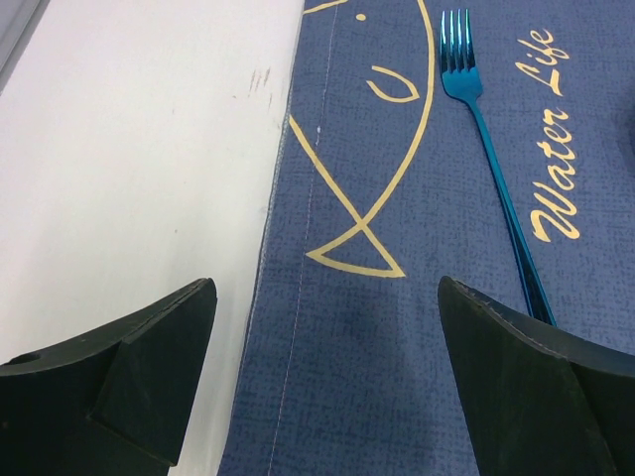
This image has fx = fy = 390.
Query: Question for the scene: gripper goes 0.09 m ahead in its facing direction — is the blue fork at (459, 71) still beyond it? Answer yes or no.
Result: yes
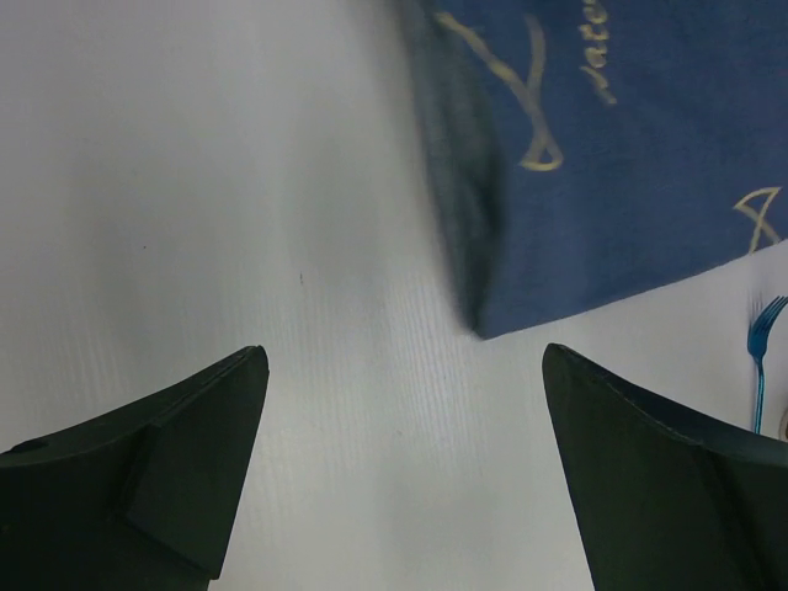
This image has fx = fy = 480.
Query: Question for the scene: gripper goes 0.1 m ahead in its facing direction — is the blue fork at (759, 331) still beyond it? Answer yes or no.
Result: yes
